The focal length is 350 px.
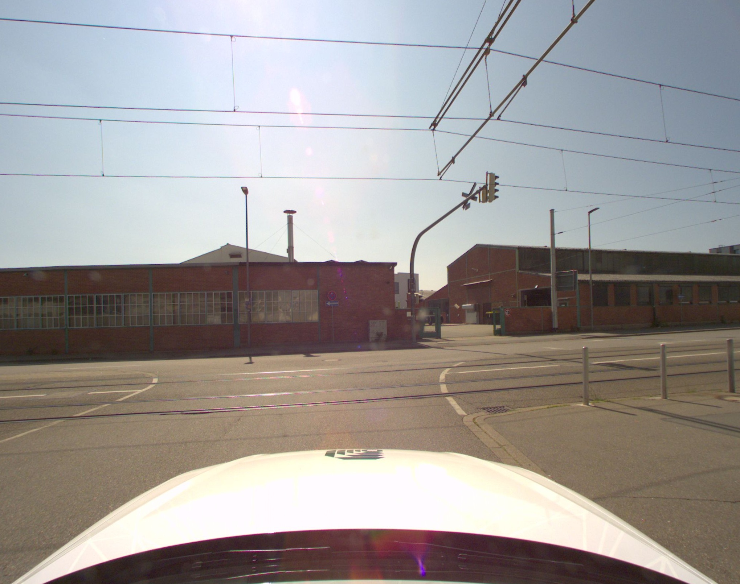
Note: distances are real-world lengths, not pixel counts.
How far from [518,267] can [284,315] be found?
2347 cm

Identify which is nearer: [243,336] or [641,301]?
[243,336]

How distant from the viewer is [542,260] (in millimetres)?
35250

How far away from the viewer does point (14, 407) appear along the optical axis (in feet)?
21.2

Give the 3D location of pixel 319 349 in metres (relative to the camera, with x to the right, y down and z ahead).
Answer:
(-2.82, 3.12, 18.99)

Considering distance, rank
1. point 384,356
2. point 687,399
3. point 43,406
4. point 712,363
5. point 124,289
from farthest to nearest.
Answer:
point 124,289, point 384,356, point 712,363, point 43,406, point 687,399

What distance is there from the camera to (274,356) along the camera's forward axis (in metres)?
17.2

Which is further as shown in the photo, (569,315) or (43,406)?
(569,315)

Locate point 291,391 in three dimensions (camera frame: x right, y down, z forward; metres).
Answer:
(-1.71, 2.11, 7.36)

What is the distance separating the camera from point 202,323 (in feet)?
68.7

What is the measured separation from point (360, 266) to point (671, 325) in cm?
2759

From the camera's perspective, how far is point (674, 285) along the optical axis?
3179 cm

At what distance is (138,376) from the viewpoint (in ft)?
32.8

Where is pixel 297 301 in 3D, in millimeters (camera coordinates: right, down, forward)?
(-4639, 636, 21806)

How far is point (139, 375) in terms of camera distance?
10.1m

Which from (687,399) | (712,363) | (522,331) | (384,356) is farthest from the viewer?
(522,331)

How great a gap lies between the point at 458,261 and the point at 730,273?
101 feet

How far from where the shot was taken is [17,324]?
20193 mm

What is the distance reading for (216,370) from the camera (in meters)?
11.1

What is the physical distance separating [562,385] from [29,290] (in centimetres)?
2779

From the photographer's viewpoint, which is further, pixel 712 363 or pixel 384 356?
pixel 384 356

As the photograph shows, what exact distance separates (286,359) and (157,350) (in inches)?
430

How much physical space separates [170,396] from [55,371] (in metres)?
10.1
